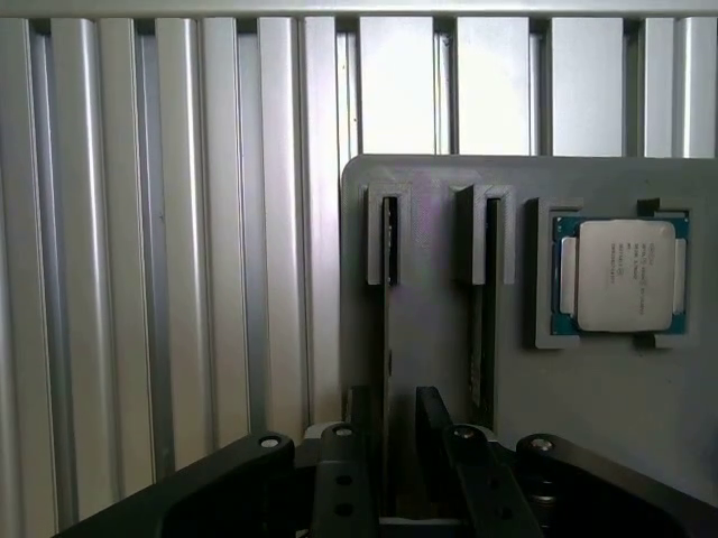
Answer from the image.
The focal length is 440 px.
[request] From the camera's point of view, is the square silver processor chip seen at column 623, row 276 more than 0.067 meters away? Return a boolean.
[reply] True
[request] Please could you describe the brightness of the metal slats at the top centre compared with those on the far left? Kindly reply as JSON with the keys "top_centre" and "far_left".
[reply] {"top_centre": "brighter", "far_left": "dimmer"}
[request] the depth at the point at column 505, row 368?
[reply] About 0.178 meters
[request] How far is the spot seen at column 387, row 280 from me, looking through this camera?
[reply] About 0.151 meters
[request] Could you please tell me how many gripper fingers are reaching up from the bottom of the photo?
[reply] There are two gripper fingers.
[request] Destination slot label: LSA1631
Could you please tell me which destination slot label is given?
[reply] Slot label LSA1631
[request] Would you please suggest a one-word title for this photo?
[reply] Robotics
